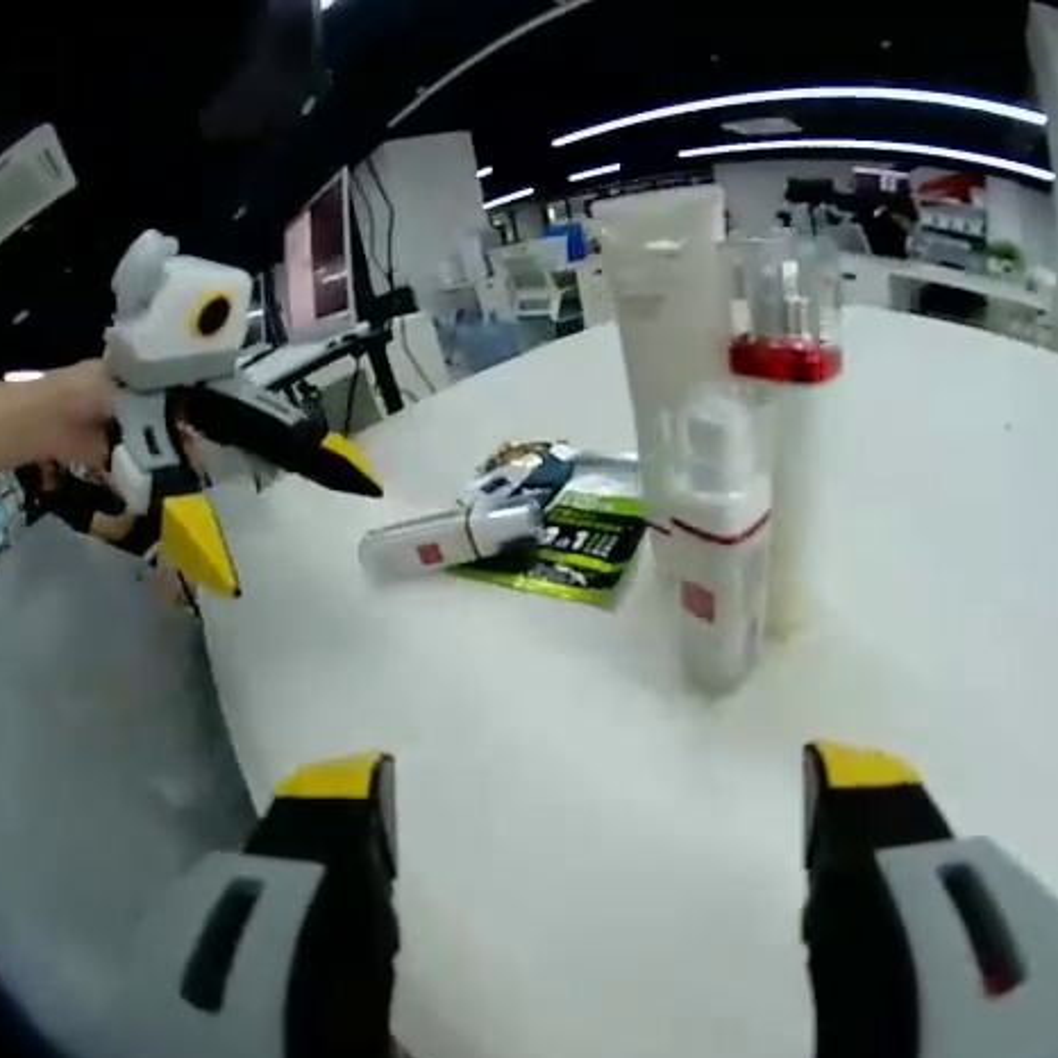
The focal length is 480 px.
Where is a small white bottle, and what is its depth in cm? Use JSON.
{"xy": [720, 498], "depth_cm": 13.9}
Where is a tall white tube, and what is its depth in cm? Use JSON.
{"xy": [664, 259], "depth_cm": 15.5}
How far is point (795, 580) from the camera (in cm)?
18.9
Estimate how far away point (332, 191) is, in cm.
45.9
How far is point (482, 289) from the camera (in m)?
3.427
